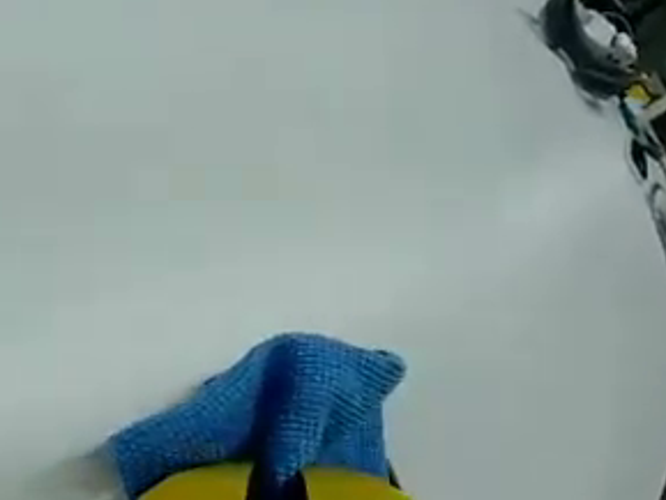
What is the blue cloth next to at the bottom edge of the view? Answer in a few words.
The yellow gripper fingers
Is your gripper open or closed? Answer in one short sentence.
It looks closed, with fabric pinched between its fingers.
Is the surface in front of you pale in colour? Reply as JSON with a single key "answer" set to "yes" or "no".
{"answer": "yes"}
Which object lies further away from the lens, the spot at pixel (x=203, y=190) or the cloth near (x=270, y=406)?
the spot at pixel (x=203, y=190)
